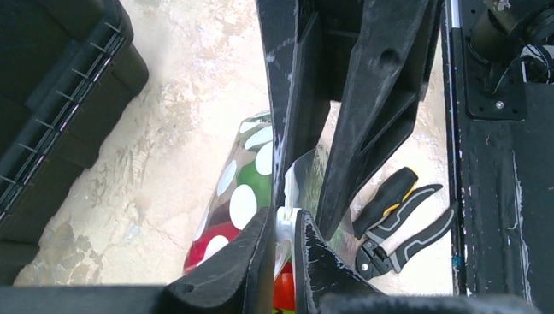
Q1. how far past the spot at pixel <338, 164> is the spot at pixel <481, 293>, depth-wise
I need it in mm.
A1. About 224 mm.

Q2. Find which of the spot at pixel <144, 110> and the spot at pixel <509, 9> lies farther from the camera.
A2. The spot at pixel <144, 110>.

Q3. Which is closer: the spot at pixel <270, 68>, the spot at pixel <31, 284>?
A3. The spot at pixel <270, 68>.

